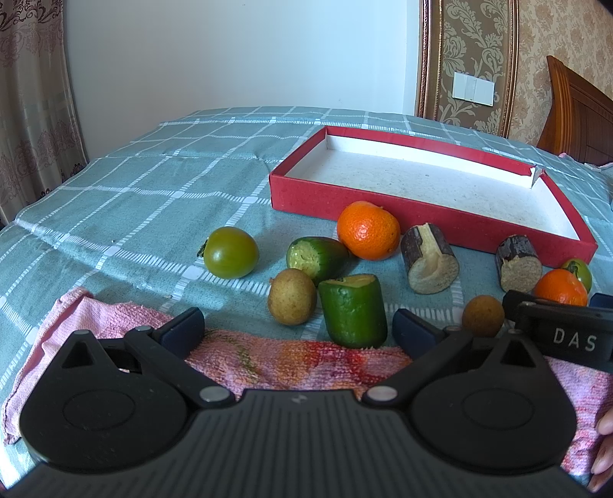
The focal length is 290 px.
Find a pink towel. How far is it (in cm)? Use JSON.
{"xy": [290, 362], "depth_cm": 11.9}
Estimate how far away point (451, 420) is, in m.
0.045
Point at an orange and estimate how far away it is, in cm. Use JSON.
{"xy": [368, 229], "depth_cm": 17.4}
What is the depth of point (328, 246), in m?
0.170
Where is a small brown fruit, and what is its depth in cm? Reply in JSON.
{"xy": [292, 296], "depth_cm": 14.2}
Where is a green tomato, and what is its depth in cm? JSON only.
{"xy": [230, 251], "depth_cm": 17.0}
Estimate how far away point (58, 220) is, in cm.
25.5
